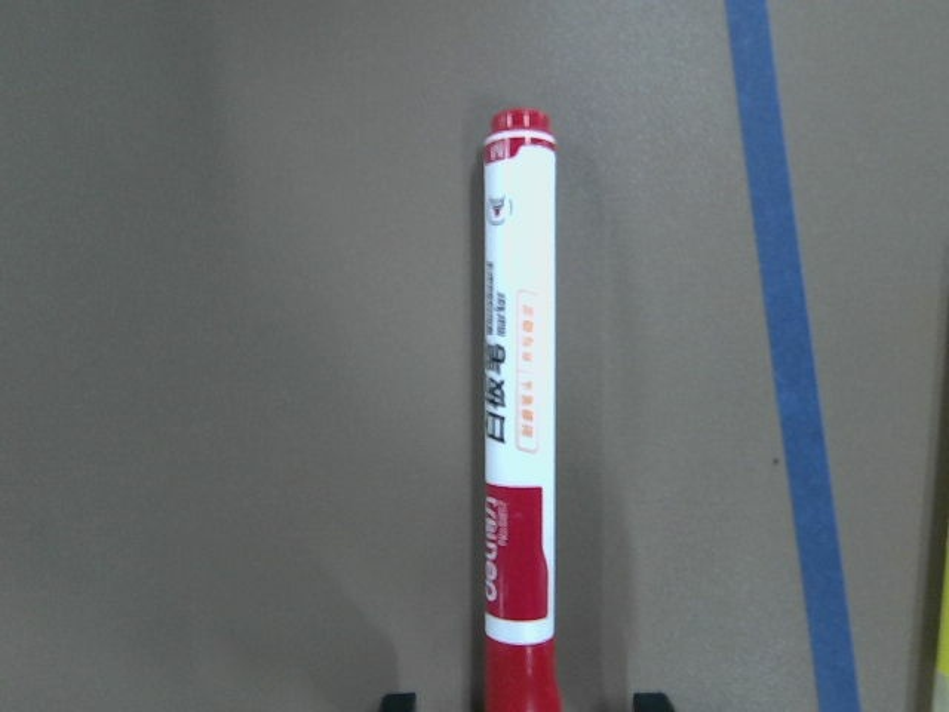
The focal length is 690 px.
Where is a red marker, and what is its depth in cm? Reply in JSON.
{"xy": [519, 147], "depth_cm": 13.6}
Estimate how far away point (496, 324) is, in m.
0.139
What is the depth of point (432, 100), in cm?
15.5
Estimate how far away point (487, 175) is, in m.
0.141
